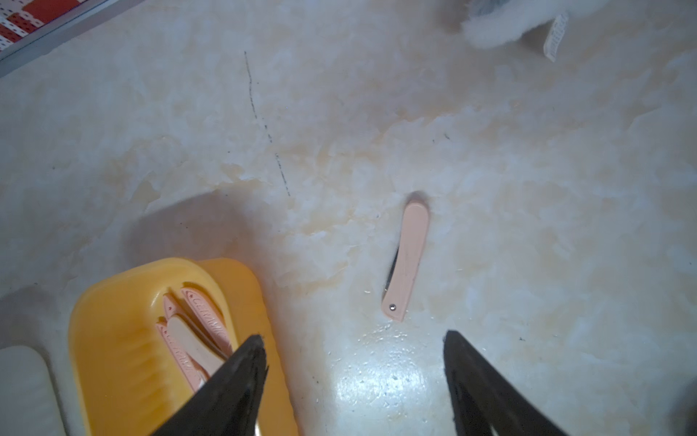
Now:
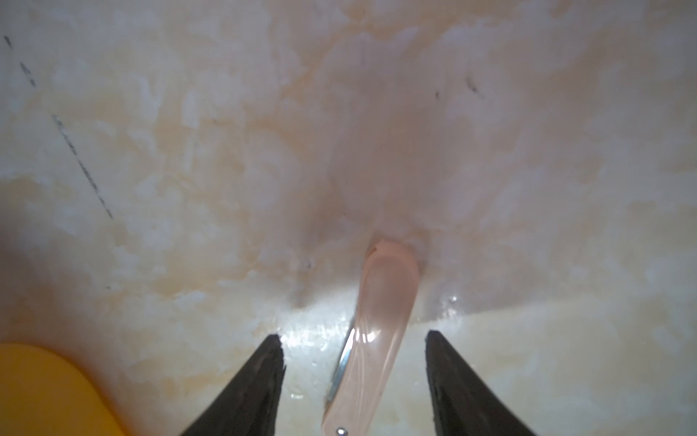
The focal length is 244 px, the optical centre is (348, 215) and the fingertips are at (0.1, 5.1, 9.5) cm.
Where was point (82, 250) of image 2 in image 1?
[272, 211]
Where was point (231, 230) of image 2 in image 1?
[343, 200]
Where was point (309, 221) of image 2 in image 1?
[379, 194]
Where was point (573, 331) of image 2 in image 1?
[511, 249]
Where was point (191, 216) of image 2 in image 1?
[325, 194]
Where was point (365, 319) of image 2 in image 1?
[404, 238]
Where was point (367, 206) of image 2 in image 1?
[405, 187]
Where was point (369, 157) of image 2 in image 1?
[405, 166]
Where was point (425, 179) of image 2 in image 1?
[430, 174]
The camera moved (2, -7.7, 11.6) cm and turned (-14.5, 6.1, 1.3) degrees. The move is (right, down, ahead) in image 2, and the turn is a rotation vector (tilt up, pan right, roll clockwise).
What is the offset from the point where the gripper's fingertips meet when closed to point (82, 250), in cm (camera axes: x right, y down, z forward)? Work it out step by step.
In image 1: (272, 211)
Lens distortion: small
Corrected for the turn = (272, 211) rotated by (14.5, -6.1, -1.3) degrees = (238, 148)
Disparity in x = 238 - 82 = 156 px
Pixels from centre = 238 - 348 = -110 px
Depth = (focal length × move right - pixels from centre × move ahead) / disparity = (244 × 2 - (-110) × 11.6) / 156 = (488 - (-1276)) / 156 = 1764 / 156 = 11.3 cm
Right of the camera = (x - centre x) × depth / focal length = (82 - 348) × 11.3 / 244 = -12.3 cm
Down from the camera = (y - centre y) × depth / focal length = (250 - 215) × 11.3 / 244 = 1.6 cm
Offset = (right, down, depth) - fingertips = (-12.3, 1.6, 11.3) - (0.1, 5.1, 9.5) = (-12.4, -3.5, 1.8) cm
If I closed now, would that point be between the fingertips? no
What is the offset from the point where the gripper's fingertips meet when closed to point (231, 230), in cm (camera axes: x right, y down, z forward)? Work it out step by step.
In image 1: (343, 200)
Lens distortion: small
Corrected for the turn = (343, 200) rotated by (14.5, -6.1, -1.3) degrees = (315, 136)
Disparity in y = 136 - 230 = -94 px
Pixels from centre = 136 - 215 = -79 px
Depth = (focal length × move down - pixels from centre × move ahead) / disparity = (244 × (-7.7) - (-79) × 11.6) / (-94) = (-1878.8 - (-916.4)) / (-94) = -962.4 / (-94) = 10.2 cm
Right of the camera = (x - centre x) × depth / focal length = (231 - 348) × 10.2 / 244 = -4.9 cm
Down from the camera = (y - centre y) × depth / focal length = (230 - 215) × 10.2 / 244 = 0.6 cm
Offset = (right, down, depth) - fingertips = (-4.9, 0.6, 10.2) - (0.1, 5.1, 9.5) = (-5.0, -4.5, 0.7) cm
If I closed now, would that point be between the fingertips? no
